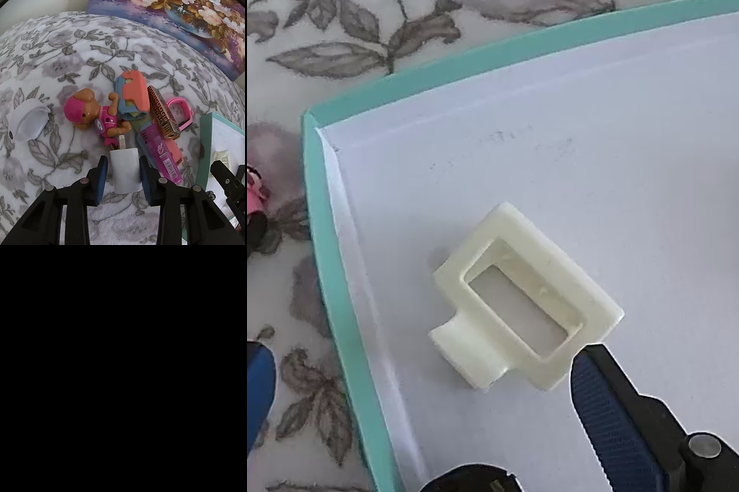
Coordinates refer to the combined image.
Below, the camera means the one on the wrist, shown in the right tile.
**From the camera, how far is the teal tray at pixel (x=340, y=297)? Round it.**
6 inches.

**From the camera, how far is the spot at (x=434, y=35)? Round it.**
8 inches.

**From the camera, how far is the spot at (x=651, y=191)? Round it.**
7 inches.

